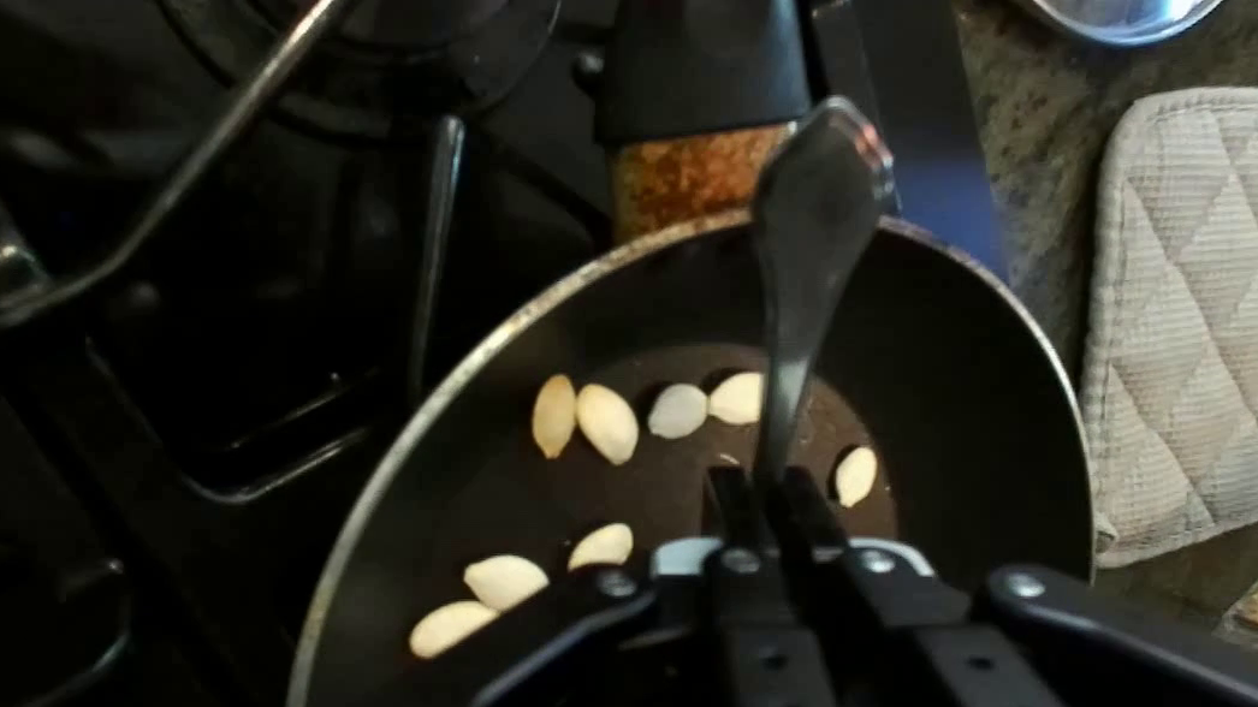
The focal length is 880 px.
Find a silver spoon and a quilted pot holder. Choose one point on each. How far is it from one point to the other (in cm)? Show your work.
Silver spoon: at (817, 227), depth ≈ 13.8 cm
Quilted pot holder: at (1223, 325), depth ≈ 38.7 cm
Gap across the image ≈ 24.1 cm
Depth gap = 38.7 - 13.8 = 24.9 cm
Straight-line distance = √(gap across the image² + depth gap²) = √(24.1² + 24.9²) = 34.7 cm
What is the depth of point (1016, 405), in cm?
22.0
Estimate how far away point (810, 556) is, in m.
0.14
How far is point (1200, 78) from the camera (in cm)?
36.2
